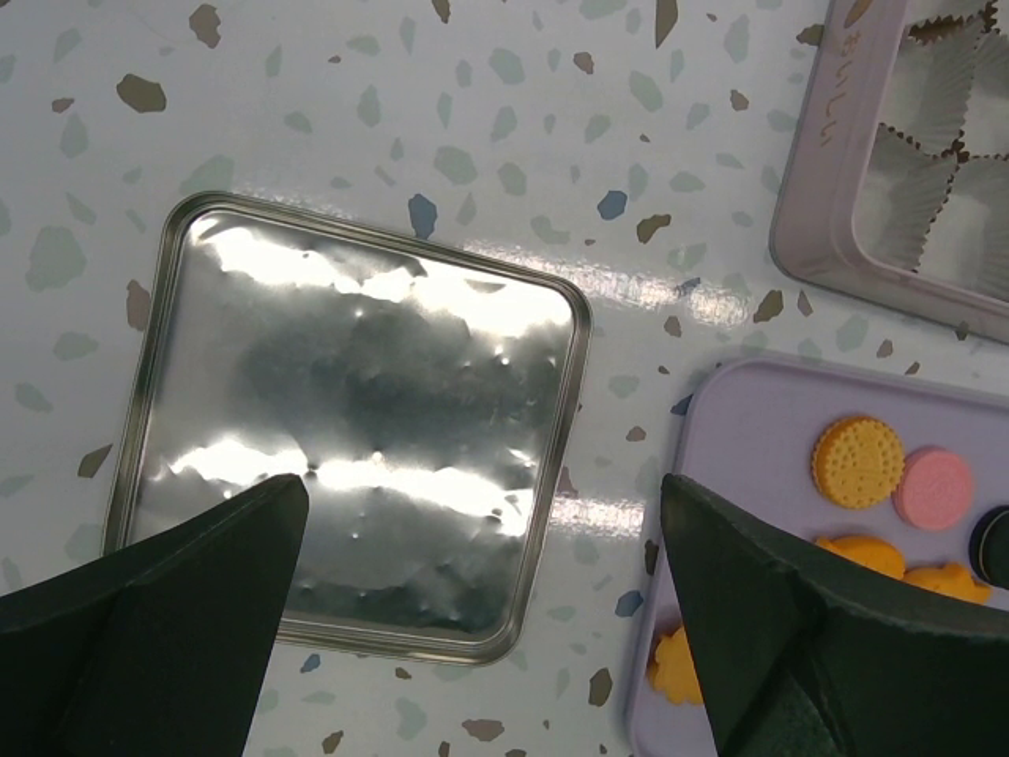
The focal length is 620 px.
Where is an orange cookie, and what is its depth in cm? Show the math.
Position in the image: (860, 453)
Edge pixels: (857, 417), (857, 508)
Size in the image = 508 - 417 = 91 px
Physical size: about 4.7 cm
Depth = focal length * physical size / size in the image = 620 * 4.7 / 91 = 32.0 cm
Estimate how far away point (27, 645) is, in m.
0.062
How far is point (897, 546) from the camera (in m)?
0.329
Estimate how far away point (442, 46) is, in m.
0.269
